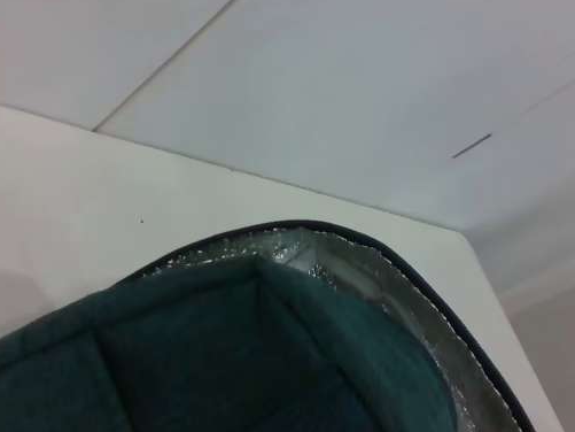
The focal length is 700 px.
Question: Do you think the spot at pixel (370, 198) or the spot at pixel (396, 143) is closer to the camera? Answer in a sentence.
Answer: Of the spot at pixel (370, 198) and the spot at pixel (396, 143), the camera is closer to the spot at pixel (396, 143).

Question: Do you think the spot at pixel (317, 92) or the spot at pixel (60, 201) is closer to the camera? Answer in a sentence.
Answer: Of the spot at pixel (317, 92) and the spot at pixel (60, 201), the camera is closer to the spot at pixel (60, 201).

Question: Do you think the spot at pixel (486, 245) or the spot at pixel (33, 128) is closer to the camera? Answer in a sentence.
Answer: Of the spot at pixel (486, 245) and the spot at pixel (33, 128), the camera is closer to the spot at pixel (33, 128).

